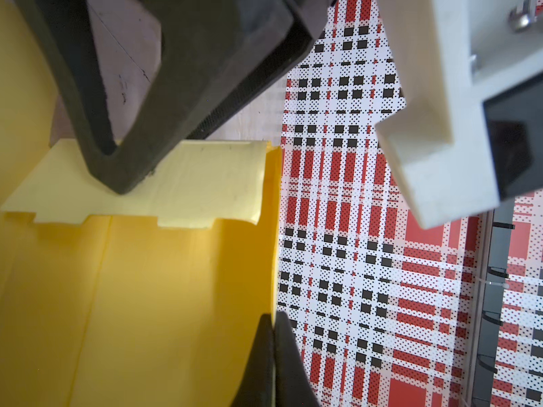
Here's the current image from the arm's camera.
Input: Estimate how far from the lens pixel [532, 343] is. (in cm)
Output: 44.1 cm.
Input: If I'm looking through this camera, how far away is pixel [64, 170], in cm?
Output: 9.9 cm.
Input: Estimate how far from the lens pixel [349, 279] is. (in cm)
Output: 56.1 cm.
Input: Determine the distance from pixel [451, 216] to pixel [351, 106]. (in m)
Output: 0.554 m.
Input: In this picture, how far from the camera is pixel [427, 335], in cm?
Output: 50.8 cm.
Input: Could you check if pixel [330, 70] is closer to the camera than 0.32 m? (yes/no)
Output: No.
